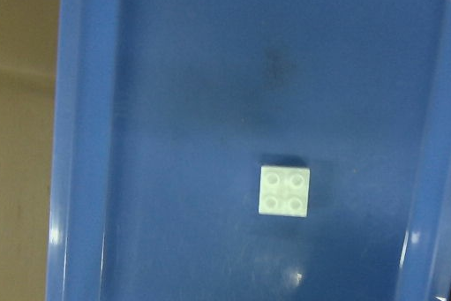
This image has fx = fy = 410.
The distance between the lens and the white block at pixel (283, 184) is 27 cm.
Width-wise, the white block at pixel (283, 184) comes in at 3 cm.
